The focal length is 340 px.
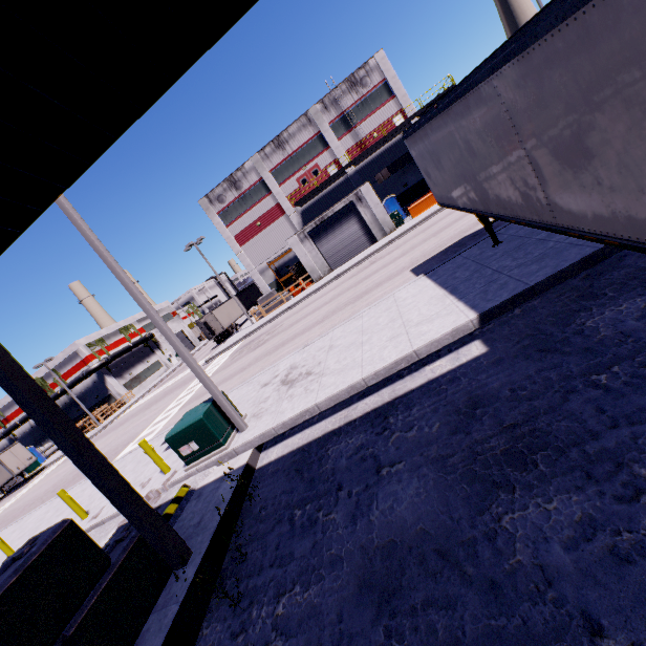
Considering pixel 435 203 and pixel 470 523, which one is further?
pixel 435 203

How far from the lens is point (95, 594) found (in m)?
4.70

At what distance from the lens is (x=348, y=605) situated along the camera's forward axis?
401 centimetres

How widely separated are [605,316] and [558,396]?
1.80 meters

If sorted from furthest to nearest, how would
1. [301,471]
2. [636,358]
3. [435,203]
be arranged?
1. [435,203]
2. [301,471]
3. [636,358]

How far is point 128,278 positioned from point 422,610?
8.30 metres

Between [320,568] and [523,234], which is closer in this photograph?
[320,568]

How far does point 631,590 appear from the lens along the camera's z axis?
2.76 metres

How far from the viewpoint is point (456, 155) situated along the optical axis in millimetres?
7729

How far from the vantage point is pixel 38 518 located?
15.1m

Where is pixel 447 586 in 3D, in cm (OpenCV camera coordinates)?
(130, 275, 356)

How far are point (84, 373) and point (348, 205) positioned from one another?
42.0 meters

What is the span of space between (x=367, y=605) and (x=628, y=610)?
7.98 ft

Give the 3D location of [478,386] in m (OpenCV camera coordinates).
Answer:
(2.63, 1.06, 5.72)

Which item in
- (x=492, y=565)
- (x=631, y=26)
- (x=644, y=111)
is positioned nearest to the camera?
(x=631, y=26)

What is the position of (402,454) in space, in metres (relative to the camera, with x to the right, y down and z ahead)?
(1.28, 2.12, 5.48)

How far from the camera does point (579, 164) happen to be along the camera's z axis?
4075mm

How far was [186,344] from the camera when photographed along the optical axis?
217ft

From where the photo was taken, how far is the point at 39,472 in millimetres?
37810

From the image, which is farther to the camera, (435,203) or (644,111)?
(435,203)

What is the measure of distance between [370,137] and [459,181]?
31041 mm

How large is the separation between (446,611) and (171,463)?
9.16 m

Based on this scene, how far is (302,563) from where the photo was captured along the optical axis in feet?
16.0
